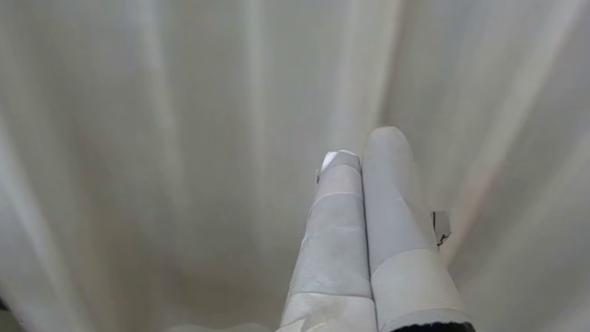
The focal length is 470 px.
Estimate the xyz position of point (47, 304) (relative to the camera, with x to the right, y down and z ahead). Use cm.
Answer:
(-43.2, 24.4, 82.5)

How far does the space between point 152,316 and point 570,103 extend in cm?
84.8

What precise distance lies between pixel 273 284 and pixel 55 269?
371mm

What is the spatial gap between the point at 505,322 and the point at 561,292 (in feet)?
0.537

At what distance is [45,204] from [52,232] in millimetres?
49

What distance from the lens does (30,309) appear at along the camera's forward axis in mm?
832

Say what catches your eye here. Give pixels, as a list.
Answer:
- curtain folds (148, 111)

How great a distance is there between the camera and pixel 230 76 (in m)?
0.578

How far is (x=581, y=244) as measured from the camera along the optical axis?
0.714m

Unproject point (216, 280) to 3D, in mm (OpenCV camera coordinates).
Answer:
(-153, 229, 928)

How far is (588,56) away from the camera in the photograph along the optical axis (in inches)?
20.35

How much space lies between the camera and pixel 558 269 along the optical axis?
77.2 centimetres

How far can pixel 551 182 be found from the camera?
0.661 meters

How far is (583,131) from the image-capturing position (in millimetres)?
590

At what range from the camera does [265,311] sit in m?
0.981
